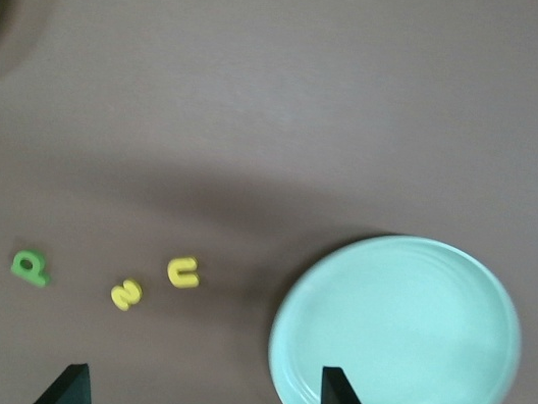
[request] tool tip to the blue plate seen at (418, 322), distance please
In m, please.
[reply] My estimate: 0.238 meters.
